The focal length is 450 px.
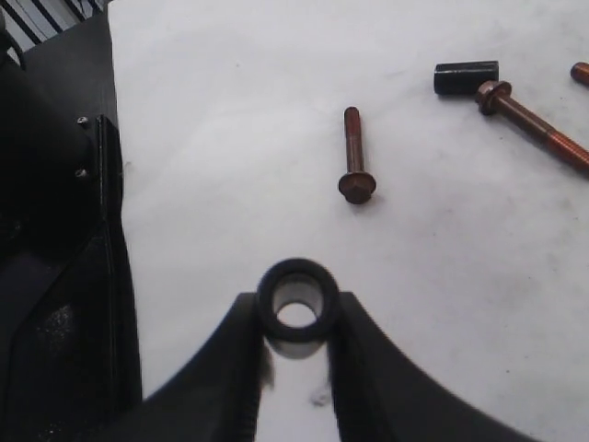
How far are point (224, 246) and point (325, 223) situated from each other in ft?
0.204

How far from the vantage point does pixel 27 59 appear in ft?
1.831

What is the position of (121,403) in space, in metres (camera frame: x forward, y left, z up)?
(0.224, 0.085, -0.100)

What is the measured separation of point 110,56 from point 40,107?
0.603 ft

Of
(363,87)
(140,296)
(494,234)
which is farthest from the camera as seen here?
(363,87)

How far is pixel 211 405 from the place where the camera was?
68 mm

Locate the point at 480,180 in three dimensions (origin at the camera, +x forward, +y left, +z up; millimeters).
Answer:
(233, -96, 10)

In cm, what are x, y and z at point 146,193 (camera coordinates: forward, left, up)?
(32.0, 10.5, 0.5)

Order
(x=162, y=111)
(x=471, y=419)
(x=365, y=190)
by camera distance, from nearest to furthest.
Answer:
1. (x=471, y=419)
2. (x=365, y=190)
3. (x=162, y=111)

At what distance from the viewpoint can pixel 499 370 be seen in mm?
178

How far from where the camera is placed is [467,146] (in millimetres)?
249

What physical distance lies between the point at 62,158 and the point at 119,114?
84mm

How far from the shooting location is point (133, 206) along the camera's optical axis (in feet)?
1.034

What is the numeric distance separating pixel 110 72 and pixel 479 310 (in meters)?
0.414

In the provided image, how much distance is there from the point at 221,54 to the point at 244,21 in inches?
1.91

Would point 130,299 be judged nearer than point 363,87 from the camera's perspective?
Yes

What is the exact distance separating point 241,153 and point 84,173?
12.0 cm

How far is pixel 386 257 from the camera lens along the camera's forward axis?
22.5 centimetres

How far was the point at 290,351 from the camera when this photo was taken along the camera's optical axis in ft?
0.342

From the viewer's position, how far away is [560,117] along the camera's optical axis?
0.789ft

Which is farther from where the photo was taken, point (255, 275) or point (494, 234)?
point (255, 275)

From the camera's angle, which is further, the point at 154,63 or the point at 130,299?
the point at 154,63

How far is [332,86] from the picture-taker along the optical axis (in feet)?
1.059
